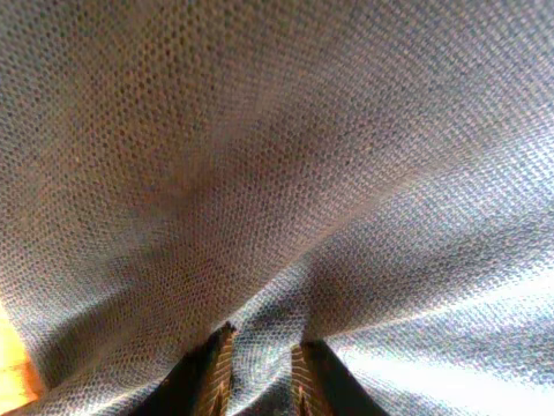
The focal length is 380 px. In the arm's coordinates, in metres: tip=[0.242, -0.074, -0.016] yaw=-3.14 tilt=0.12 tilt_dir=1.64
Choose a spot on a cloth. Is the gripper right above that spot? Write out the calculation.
Cloth: at (329, 171)
Where the gripper would land: (259, 341)
Gap right in the image ≈ 0.013 m
Gap up in the image ≈ 0.047 m
Image right, in the arm's axes = (cos(yaw), sin(yaw)) = (cos(-3.14), sin(-3.14)) = (-1.000, -0.002)
Image up, in the arm's axes = (-sin(yaw), cos(yaw)) = (0.002, -1.000)
Move = gap right × image right + gap up × image up = 0.013 × (-1.000, -0.002) + 0.047 × (0.002, -1.000) = (-0.013, -0.047) m
Target = tip + move = (0.242, -0.074) + (-0.013, -0.047) = (0.229, -0.121) m
Length of the move = √((-0.013)² + (-0.047)²) = 0.049 m
Lined up (within 0.02 m)? 0.049 ≥ 0.02, so no
